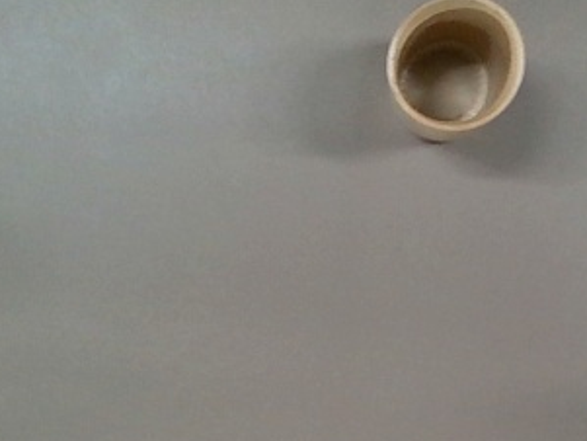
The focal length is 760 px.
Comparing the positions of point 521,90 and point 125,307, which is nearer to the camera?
point 521,90

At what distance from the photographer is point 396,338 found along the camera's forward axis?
0.595 metres

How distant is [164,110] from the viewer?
2.000 feet

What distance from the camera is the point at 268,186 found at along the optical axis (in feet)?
1.977

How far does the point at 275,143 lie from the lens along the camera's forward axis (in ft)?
1.969

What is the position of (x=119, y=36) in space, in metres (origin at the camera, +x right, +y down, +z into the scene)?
(-0.128, -0.137, 0.611)

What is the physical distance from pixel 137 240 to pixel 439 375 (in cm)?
26.3

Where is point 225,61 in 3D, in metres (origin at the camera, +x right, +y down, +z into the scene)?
(-0.050, -0.119, 0.602)

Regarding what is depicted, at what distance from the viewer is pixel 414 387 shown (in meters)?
0.596

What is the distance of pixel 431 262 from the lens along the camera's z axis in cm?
58.9

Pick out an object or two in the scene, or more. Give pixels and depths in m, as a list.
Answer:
- tan-brown wooden cup (457, 67): 0.570 m

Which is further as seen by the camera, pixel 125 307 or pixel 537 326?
pixel 125 307

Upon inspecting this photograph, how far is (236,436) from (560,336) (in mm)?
276

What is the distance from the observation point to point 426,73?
57.4 centimetres

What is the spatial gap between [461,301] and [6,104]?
38.2cm

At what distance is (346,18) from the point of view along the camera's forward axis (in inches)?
23.20

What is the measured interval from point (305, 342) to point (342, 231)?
0.094 m
